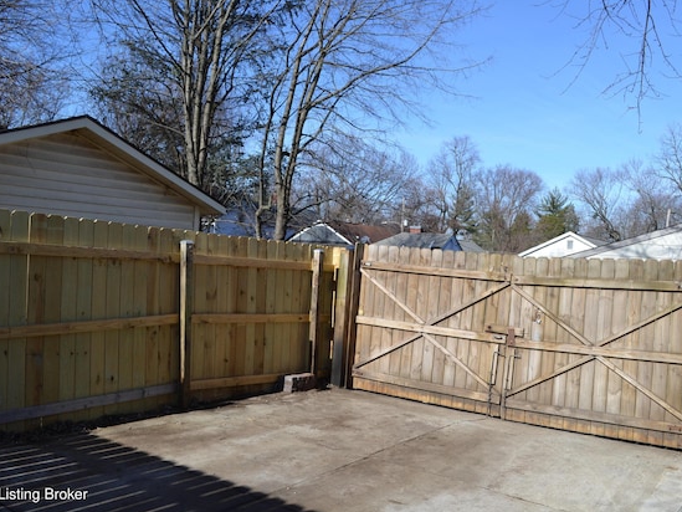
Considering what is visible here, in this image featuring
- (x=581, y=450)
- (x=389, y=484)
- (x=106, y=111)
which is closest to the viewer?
(x=389, y=484)

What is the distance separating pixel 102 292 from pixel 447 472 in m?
3.71

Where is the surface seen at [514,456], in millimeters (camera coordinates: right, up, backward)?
(1664, -1919, -6033)

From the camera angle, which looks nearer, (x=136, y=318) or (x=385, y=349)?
(x=136, y=318)

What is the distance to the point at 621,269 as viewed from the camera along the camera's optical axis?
694cm

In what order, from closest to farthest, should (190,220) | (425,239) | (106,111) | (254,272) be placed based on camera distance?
1. (254,272)
2. (190,220)
3. (106,111)
4. (425,239)

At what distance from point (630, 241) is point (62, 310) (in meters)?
14.8

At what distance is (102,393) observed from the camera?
6305 millimetres

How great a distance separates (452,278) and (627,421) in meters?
2.57

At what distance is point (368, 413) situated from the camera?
24.6 feet

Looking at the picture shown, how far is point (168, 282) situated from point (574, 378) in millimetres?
4684

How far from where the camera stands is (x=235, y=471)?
202 inches

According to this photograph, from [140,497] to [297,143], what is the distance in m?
13.5

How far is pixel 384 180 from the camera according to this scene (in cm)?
1945

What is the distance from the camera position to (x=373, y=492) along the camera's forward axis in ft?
15.9

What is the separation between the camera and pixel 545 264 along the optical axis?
24.4ft

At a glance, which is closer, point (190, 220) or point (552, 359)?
point (552, 359)

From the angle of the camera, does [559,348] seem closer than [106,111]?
Yes

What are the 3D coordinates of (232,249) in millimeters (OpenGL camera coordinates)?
(-1324, 84, -7739)

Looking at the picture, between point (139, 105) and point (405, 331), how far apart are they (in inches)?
483

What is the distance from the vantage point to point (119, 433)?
603cm

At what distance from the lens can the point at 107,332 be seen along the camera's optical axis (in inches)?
249

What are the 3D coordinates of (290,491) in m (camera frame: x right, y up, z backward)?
(-0.38, -1.78, -4.77)
